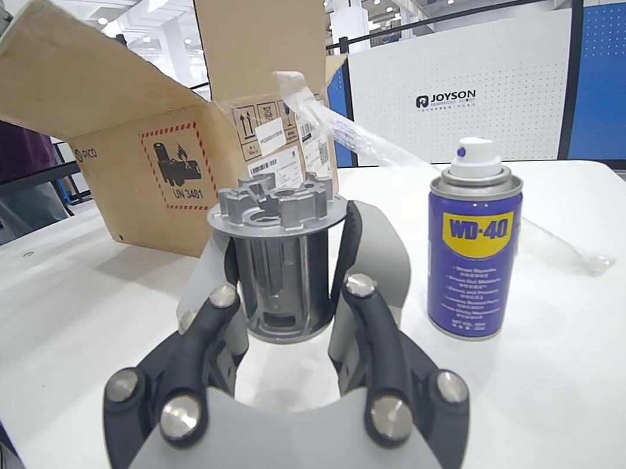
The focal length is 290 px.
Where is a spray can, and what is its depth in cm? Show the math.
Location: (476, 197)
Edges: (429, 234), (516, 242)
Apparent size = sqrt((516 - 429)^2 + (242 - 234)^2) = 87 px
Physical size: about 4.3 cm
Distance = focal length * physical size / apparent size = 290 * 4.3 / 87 = 14.3 cm
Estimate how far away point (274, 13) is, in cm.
27.7
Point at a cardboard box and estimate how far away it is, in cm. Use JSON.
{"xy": [155, 150], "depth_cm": 28.8}
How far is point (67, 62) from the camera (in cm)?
18.2
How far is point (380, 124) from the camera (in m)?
2.359
